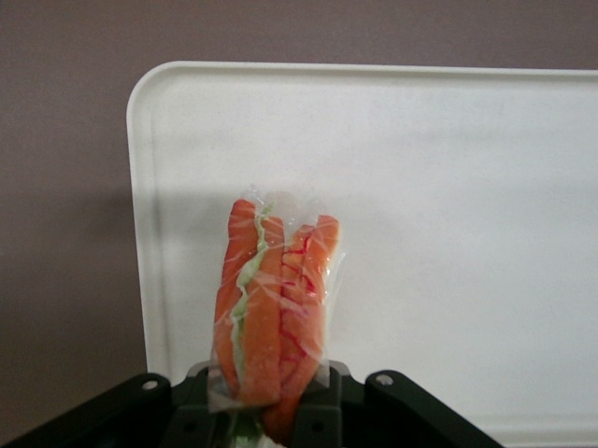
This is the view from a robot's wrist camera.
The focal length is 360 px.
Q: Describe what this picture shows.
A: A gripper at the bottom of the view is at a plastic-wrapped orange food item with a green strip and red squiggles, over a white tray on a brownish surface.
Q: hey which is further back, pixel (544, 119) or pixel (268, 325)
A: I'd go with pixel (544, 119).
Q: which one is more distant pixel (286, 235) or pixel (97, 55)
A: Pixel (97, 55).
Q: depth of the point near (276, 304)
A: Looks like 11.7 cm.
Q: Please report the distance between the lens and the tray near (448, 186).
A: I'd estimate 24.1 cm.
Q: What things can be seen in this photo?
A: A tray, a clear-wrapped food item and the gripper's jaws are in view, with a plain surface around the tray.
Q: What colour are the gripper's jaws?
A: Black
